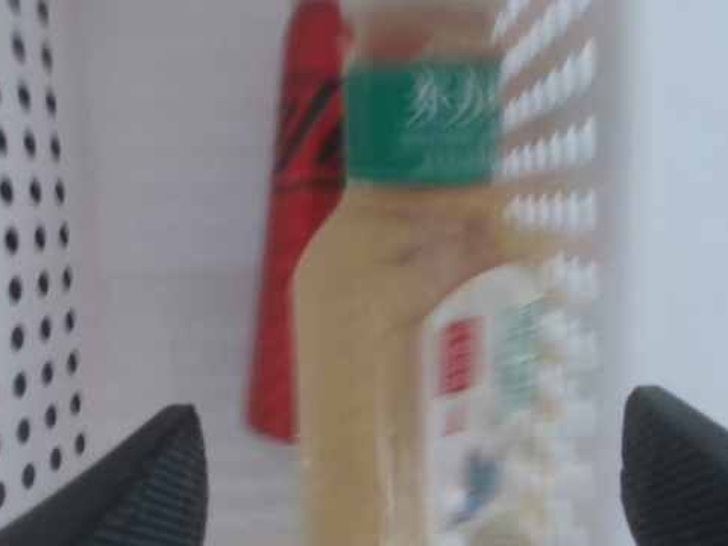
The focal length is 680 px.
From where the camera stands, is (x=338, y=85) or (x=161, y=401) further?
(x=161, y=401)

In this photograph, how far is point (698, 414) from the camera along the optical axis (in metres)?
0.101

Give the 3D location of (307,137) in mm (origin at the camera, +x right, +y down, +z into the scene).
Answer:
(-19, -45, 227)

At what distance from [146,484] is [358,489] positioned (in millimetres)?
81

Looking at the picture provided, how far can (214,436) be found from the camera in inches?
10.57

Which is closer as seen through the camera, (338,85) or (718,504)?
(718,504)

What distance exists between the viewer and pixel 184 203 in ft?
0.871

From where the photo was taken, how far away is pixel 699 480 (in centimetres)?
8.9

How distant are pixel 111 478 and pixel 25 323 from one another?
0.163m

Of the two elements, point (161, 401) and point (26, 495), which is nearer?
point (26, 495)

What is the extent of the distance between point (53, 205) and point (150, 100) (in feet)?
0.172

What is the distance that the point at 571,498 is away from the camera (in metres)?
0.269

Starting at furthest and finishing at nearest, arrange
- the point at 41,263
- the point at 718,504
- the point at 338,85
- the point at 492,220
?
1. the point at 41,263
2. the point at 338,85
3. the point at 492,220
4. the point at 718,504

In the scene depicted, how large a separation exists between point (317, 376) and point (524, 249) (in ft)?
0.200

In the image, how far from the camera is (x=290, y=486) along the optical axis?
0.265 m

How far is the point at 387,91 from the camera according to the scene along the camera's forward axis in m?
0.169

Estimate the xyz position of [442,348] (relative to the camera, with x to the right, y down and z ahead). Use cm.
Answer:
(1.9, 1.8, 16.3)

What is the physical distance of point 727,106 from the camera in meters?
0.258

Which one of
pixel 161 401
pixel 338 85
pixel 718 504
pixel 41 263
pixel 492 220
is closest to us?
pixel 718 504

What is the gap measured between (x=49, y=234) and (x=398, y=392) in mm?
154

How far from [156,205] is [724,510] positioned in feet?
0.749

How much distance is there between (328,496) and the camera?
0.173m

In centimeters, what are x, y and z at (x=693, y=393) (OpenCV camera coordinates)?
(12.9, 4.7, 26.3)
